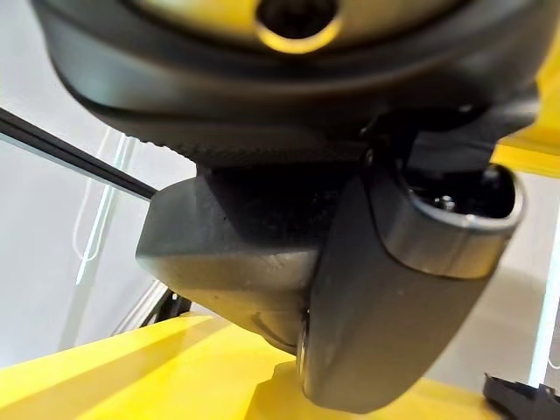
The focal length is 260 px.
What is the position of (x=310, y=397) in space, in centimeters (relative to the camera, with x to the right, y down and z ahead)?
(0.6, 6.2, 9.2)

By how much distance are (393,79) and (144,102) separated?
1.79 inches

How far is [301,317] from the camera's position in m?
0.092

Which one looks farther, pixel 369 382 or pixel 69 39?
pixel 369 382

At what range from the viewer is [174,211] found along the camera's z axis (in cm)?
8.7

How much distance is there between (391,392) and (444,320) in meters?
0.036

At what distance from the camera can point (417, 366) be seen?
7.1 centimetres

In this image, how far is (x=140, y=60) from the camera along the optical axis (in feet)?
0.144

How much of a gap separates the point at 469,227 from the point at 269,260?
4.7cm

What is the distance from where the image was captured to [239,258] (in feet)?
0.245

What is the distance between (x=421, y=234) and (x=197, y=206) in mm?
65

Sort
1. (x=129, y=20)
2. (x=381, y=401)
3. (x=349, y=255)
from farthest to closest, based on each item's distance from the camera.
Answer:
(x=381, y=401)
(x=349, y=255)
(x=129, y=20)

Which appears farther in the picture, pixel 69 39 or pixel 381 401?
pixel 381 401

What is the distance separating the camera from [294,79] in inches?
1.77

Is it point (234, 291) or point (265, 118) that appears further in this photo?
point (234, 291)

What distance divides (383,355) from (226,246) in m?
0.052

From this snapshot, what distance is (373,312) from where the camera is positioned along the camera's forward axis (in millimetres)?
62

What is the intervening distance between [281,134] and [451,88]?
3.2cm

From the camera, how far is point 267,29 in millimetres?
41

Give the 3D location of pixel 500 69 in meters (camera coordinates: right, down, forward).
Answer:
(0.035, -0.025, 0.044)

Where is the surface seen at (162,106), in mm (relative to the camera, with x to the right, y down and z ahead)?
(-25, -22, 50)

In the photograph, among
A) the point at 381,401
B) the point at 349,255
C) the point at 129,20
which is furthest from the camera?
the point at 381,401

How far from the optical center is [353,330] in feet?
0.216
